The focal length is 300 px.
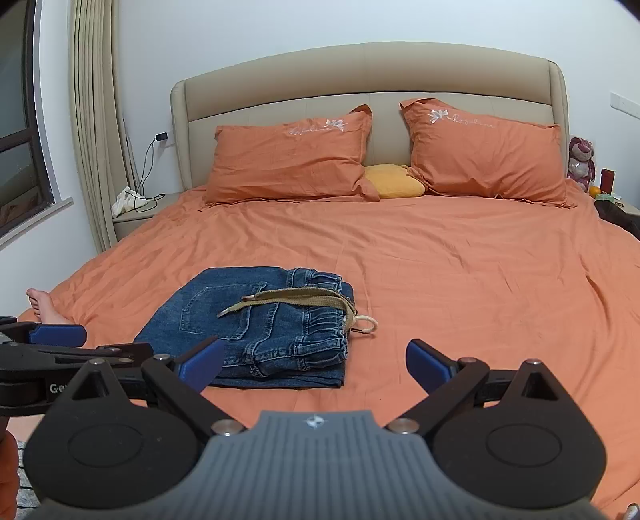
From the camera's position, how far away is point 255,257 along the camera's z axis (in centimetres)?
51.2

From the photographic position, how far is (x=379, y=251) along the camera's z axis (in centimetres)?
48.9

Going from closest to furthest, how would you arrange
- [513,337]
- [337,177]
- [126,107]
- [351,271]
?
[513,337], [351,271], [337,177], [126,107]

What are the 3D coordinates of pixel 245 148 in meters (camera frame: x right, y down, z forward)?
(-0.231, -0.398, 0.864)

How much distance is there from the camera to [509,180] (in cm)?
72.0

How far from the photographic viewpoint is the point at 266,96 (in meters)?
0.980

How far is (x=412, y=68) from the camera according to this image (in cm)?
81.2

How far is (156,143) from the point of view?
1.282m

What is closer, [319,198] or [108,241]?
[319,198]

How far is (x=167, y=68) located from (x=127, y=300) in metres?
1.337

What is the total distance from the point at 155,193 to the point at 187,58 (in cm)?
75.4

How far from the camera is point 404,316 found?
34.1 cm

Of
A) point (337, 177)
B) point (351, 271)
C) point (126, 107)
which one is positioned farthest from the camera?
point (126, 107)

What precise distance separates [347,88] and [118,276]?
921 mm

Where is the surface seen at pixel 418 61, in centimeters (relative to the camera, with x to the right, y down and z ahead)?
(34.8, -73.8, 79.4)

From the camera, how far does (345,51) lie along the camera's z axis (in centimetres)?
83.3

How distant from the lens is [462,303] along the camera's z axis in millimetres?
345

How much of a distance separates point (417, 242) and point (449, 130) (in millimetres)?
496

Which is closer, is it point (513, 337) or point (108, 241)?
point (513, 337)

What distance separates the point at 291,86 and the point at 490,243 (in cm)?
88.7

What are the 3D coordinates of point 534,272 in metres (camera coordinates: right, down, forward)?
(0.339, -0.002, 0.377)

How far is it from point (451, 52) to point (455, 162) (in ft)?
1.575

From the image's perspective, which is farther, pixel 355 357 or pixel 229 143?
pixel 229 143
